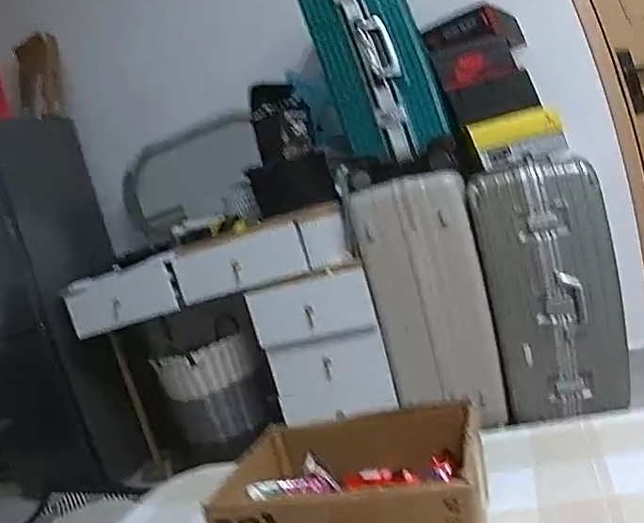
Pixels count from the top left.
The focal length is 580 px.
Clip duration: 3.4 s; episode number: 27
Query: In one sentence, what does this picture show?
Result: A tilted view of a room with a white dressing table, several suitcases stacked against the wall, a dark cabinet-like appliance on the left, and an open cardboard box in front.
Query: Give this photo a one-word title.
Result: Luggage
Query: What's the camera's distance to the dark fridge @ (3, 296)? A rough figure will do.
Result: Roughly 6 feet.
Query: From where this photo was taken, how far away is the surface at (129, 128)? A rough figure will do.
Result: The surface at (129, 128) sits about 7 feet away.
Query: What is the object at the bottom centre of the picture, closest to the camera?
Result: An open cardboard box
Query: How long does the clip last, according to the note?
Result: The clip lasts 3.4 seconds.
